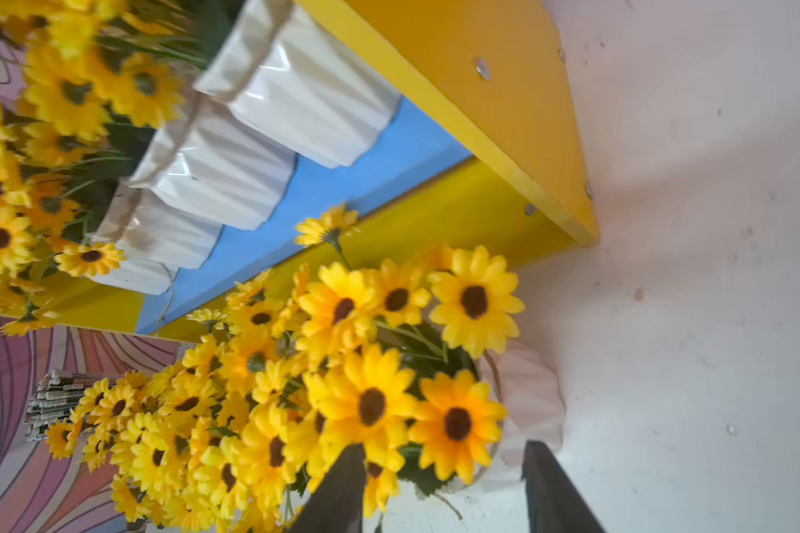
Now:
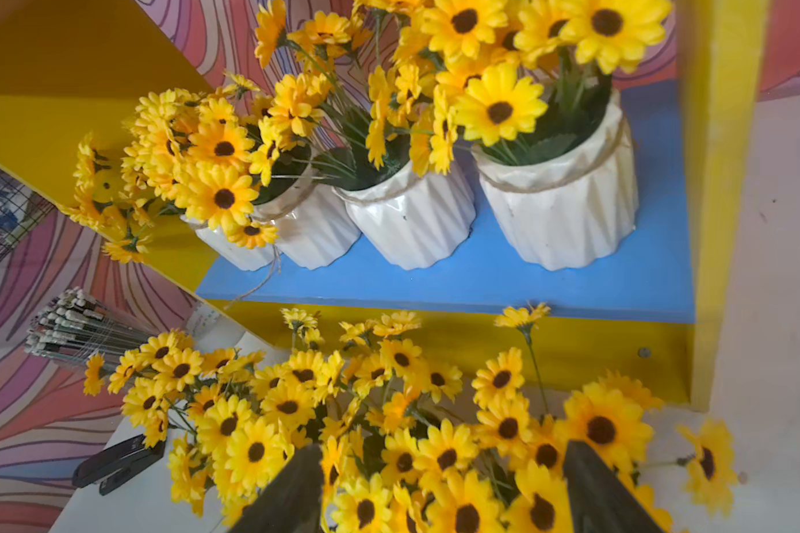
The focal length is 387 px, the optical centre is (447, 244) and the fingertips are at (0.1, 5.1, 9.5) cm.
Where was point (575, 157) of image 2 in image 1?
[241, 27]
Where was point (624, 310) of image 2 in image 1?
[406, 174]
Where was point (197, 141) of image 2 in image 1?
out of view
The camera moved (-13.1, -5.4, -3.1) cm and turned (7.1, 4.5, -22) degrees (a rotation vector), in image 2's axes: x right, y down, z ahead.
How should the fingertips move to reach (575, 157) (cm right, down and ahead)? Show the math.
Match in image 1: (241, 27)
Lens distortion: small
Corrected for the turn = (241, 27) rotated by (-7.1, -4.5, 22) degrees = (303, 16)
Parallax in x = 303 - 575 = -272 px
Pixels from centre = 303 - 447 = -144 px
Depth = (focal length × move right - pixels from centre × move ahead) / parallax = (387 × (-13.1) - (-144) × (-3.1)) / (-272) = (-5069.7 - 446.4) / (-272) = -5516.1 / (-272) = 20.3 cm
Right of the camera ≈ 6.8 cm
Down from the camera ≈ -4.2 cm
Offset = (right, down, depth) - fingertips = (6.8, -4.2, 20.3) - (0.1, 5.1, 9.5) = (6.7, -9.3, 10.8) cm
Between the fingers? no
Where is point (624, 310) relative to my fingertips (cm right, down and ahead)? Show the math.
Match in image 1: (406, 174)
Lens distortion: small
Corrected for the turn = (406, 174) rotated by (-7.1, -4.5, 22) degrees = (397, 205)
Parallax in x = 397 - 624 = -227 px
Pixels from centre = 397 - 447 = -50 px
Depth = (focal length × move right - pixels from centre × move ahead) / parallax = (387 × (-13.1) - (-50) × (-3.1)) / (-227) = (-5069.7 - 155) / (-227) = -5224.7 / (-227) = 23.0 cm
Right of the camera ≈ 10.6 cm
Down from the camera ≈ 3.7 cm
Offset = (right, down, depth) - fingertips = (10.6, 3.7, 23.0) - (0.1, 5.1, 9.5) = (10.5, -1.4, 13.5) cm
Between the fingers? no
